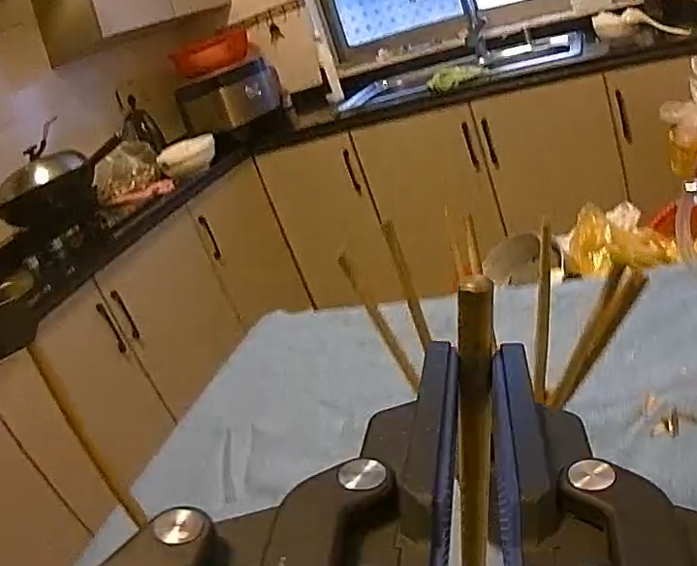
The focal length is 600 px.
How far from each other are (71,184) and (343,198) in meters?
0.815

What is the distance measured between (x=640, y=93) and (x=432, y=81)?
576mm

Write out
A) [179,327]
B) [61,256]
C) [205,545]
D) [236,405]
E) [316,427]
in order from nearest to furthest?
[205,545] → [316,427] → [236,405] → [61,256] → [179,327]

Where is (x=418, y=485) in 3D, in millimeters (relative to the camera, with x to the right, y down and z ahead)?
(9, 29, 81)

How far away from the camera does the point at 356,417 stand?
58.2 centimetres

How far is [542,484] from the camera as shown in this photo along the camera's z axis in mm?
77

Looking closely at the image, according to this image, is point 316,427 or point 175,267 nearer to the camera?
point 316,427

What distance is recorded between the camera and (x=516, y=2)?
190.0 centimetres

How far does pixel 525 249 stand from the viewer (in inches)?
40.74

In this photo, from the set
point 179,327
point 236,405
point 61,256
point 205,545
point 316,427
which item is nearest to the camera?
point 205,545

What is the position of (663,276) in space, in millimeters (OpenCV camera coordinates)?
(338, 0, 583)

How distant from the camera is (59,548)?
3.531ft

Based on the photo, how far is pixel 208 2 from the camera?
206.5 centimetres

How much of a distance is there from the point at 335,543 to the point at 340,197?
1.766m

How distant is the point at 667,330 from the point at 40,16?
199.9 centimetres

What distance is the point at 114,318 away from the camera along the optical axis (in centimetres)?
132.5

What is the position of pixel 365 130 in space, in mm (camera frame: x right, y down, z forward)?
(44, -431, 1661)

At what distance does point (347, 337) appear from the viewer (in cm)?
72.2

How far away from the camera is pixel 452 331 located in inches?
25.56

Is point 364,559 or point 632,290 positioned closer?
point 364,559

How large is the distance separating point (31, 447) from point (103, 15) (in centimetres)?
124.7

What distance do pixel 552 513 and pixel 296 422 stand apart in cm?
55.2

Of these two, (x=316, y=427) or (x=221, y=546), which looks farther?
(x=316, y=427)
